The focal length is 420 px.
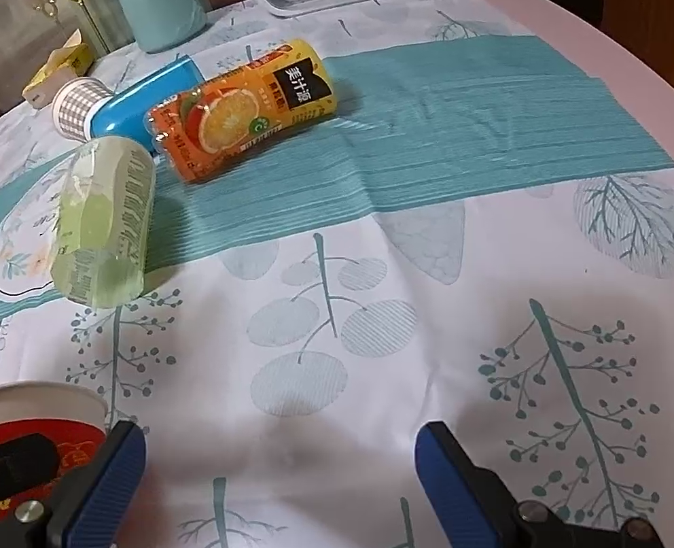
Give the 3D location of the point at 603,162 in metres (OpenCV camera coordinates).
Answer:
(0.185, -0.080, 0.236)

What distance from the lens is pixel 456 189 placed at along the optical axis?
0.238m

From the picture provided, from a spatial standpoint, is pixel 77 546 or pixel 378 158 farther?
pixel 378 158

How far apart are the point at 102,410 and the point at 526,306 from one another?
0.200m

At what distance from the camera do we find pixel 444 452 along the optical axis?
100 mm

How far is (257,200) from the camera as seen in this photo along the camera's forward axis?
0.853 ft

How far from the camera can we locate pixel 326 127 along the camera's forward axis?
0.297 metres

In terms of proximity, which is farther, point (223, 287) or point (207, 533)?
point (223, 287)

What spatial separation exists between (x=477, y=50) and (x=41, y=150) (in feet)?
1.679

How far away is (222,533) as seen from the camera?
0.471 ft

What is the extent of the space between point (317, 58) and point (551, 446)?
0.261m

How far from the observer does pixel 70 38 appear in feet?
1.834

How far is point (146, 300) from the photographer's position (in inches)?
8.96

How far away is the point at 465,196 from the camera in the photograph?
0.234 metres

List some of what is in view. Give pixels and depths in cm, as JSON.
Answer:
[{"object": "cup", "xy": [38, 417], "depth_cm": 12.3}]

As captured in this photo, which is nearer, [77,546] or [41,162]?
[77,546]

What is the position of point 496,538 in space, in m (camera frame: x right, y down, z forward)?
(0.035, 0.052, 0.068)

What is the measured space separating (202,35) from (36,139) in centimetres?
28.2
